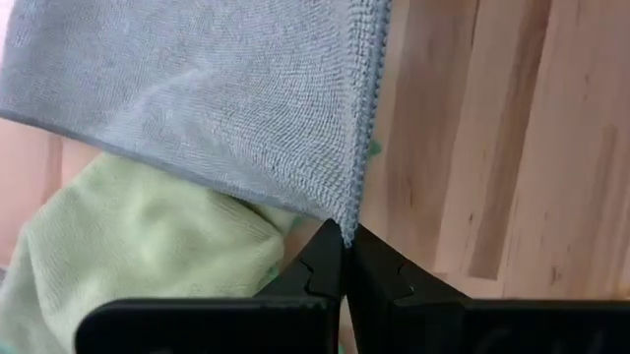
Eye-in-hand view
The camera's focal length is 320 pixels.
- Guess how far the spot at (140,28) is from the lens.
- 19.2 cm
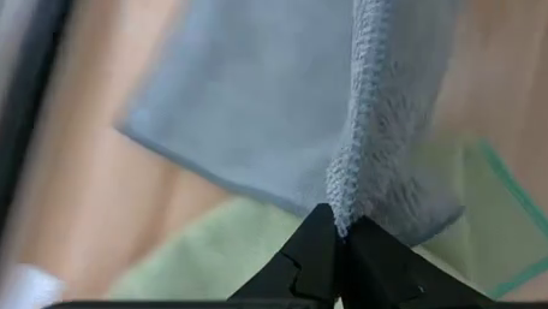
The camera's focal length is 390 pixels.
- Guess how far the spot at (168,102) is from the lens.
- 23.7 cm
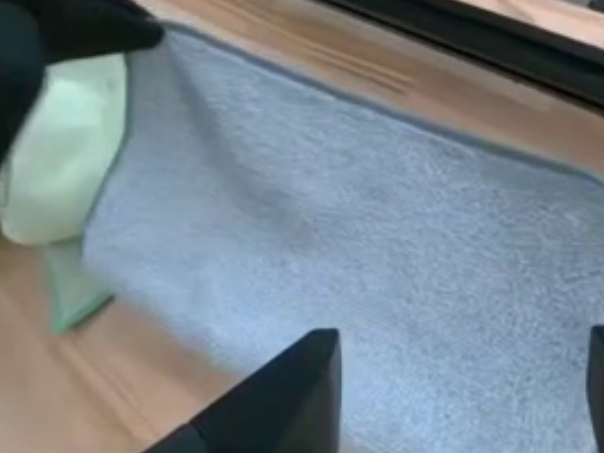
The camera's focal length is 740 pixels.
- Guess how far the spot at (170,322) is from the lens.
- 39.0 cm
